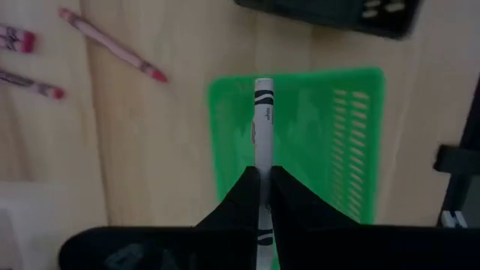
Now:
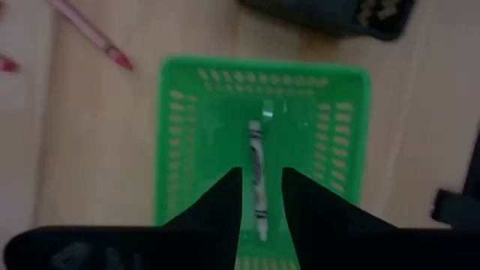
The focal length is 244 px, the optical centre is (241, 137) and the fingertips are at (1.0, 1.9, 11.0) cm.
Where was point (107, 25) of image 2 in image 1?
[134, 40]
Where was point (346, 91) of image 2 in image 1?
[362, 84]
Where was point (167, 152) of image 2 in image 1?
[221, 155]
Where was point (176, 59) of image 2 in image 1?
[220, 80]
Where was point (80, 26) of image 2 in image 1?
[117, 52]
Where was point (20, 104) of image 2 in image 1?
[74, 125]
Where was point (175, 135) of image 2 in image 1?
[224, 139]
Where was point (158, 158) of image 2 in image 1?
[214, 160]
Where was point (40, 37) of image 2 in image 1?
[78, 64]
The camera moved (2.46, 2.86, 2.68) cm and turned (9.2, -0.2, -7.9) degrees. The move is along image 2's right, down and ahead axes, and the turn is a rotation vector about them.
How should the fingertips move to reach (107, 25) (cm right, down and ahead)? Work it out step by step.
Match in image 1: (134, 40)
Lens distortion: small
Without the rotation = (134, 40) rotated by (-9.2, 0.2, 7.9) degrees = (152, 70)
Shift in x = 152 - 107 = 45 px
Pixels from centre = 152 - 241 = -89 px
Depth = (focal length * move right - pixels from centre * move ahead) / shift = (244 * 2.46 - (-89) * 2.68) / 45 = (600.24 - (-238.52)) / 45 = 838.76 / 45 = 18.6 cm
Right of the camera ~ -10.4 cm
Down from the camera ~ -8.6 cm
From the fingertips = (right, down, depth) - fingertips = (-10.4, -8.6, 18.6) - (1.0, 1.9, 11.0) = (-11.4, -10.5, 7.6) cm
If I closed now, would that point be between the fingertips? no
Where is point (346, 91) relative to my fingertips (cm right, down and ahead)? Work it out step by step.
Match in image 1: (362, 84)
Lens distortion: small
Without the rotation = (362, 84) rotated by (-9.2, 0.2, 7.9) degrees = (364, 141)
Shift in y = 141 - 91 = 50 px
Pixels from centre = 141 - 137 = 4 px
Depth = (focal length * move down - pixels from centre * move ahead) / shift = (244 * 2.86 - 4 * 2.68) / 50 = (697.84 - 10.72) / 50 = 687.12 / 50 = 13.7 cm
Right of the camera = (x - centre x) * depth / focal length = (346 - 241) * 13.7 / 244 = 5.9 cm
Down from the camera = (y - centre y) * depth / focal length = (91 - 137) * 13.7 / 244 = -2.6 cm
From the fingertips = (right, down, depth) - fingertips = (5.9, -2.6, 13.7) - (1.0, 1.9, 11.0) = (4.9, -4.5, 2.7) cm
If I closed now, would that point be between the fingertips? no
